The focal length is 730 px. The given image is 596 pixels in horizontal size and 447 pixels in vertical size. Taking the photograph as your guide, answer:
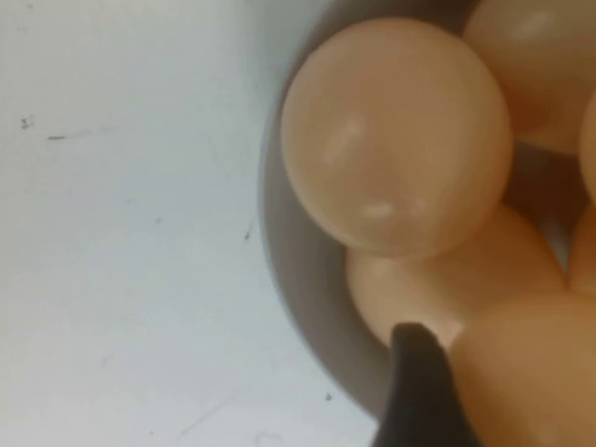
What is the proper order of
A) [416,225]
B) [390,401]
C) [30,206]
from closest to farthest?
[390,401] < [416,225] < [30,206]

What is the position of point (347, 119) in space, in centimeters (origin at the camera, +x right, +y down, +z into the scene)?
(0.9, -1.9, 13.1)

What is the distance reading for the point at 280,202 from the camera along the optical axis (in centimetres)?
16.6

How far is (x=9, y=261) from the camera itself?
0.818 ft

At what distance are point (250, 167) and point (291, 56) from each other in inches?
1.33

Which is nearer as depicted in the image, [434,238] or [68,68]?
[434,238]

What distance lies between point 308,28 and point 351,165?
8.0 centimetres

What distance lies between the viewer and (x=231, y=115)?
211 millimetres

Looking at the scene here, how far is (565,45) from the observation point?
0.429ft

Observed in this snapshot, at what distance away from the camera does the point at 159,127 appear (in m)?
0.220

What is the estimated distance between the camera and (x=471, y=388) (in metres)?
0.106

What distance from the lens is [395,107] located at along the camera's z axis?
0.128m

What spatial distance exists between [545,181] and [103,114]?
0.429 ft

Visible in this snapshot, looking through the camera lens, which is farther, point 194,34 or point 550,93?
point 194,34

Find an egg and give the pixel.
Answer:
[574, 406]

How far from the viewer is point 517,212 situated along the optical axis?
168mm

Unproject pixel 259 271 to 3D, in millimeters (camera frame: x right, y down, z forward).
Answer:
(-11, 15, 219)

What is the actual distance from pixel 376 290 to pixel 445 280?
15 millimetres
